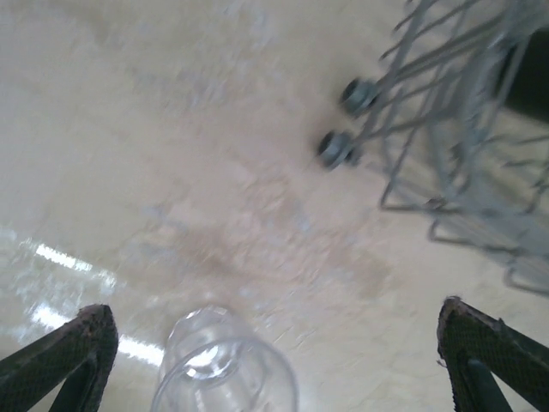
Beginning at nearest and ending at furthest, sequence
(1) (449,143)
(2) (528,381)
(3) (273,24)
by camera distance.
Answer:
(2) (528,381) < (3) (273,24) < (1) (449,143)

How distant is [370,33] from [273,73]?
0.108m

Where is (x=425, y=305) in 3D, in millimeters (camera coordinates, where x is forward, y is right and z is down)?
(338, 157, 103)

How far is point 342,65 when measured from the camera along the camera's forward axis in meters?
0.304

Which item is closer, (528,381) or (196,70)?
(528,381)

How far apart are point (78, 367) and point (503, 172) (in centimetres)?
42.5

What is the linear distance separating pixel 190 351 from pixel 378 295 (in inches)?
7.02

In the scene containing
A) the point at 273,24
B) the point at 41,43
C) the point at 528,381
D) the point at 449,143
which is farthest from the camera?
the point at 449,143

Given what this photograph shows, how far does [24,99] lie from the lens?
0.228 meters

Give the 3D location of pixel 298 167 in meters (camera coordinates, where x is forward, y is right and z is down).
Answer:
(0.292, 0.024, -0.031)

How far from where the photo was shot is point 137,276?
0.253 metres

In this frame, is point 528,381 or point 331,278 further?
point 331,278

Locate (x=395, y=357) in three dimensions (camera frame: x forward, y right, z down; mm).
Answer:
(327, 122, 151)

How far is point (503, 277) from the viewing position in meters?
0.371

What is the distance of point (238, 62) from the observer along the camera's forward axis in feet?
0.902

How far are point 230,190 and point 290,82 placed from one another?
0.107 metres

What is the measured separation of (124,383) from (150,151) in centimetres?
17.7

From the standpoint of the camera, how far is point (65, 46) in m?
0.235

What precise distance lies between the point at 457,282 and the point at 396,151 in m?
0.157

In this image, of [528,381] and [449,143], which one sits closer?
[528,381]

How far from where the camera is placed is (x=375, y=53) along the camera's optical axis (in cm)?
31.4

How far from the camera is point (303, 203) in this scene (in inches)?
11.57

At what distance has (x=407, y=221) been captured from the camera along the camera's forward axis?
329mm
